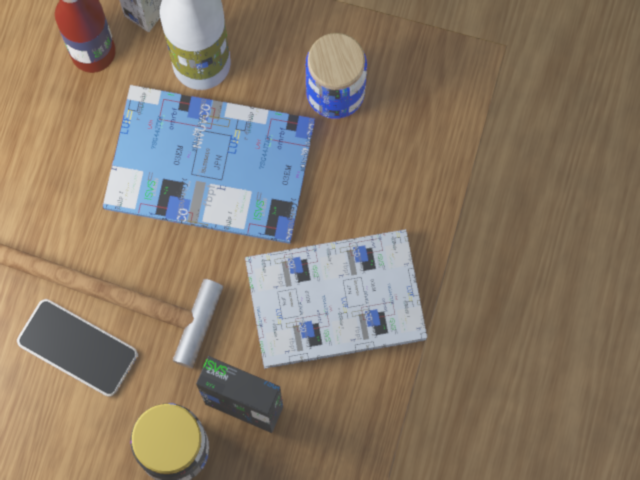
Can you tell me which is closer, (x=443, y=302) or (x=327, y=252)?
(x=327, y=252)

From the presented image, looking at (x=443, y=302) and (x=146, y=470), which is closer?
(x=146, y=470)

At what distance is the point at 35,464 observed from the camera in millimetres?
2194

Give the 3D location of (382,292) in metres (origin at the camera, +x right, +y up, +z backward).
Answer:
(0.079, -0.066, -2.228)

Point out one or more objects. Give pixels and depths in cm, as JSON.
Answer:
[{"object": "jar", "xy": [170, 442], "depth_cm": 209.1}, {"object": "box", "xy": [240, 394], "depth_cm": 204.1}]

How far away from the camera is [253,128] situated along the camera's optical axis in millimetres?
2284

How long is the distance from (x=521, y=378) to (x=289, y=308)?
0.947m

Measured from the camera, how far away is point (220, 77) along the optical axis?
229.2 centimetres

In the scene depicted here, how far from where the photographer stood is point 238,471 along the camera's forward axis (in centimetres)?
219.2

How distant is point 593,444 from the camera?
304.6 centimetres

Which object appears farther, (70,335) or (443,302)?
(443,302)

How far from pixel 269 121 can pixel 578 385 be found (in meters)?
1.021

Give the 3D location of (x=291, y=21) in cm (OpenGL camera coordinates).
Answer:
(-3.8, 28.8, -233.0)

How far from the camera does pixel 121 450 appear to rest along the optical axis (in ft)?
7.211

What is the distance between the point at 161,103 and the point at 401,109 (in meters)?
0.312

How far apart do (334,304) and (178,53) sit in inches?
14.52

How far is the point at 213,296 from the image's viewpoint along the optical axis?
2.219 metres

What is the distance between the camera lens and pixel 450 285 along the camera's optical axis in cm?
311.2
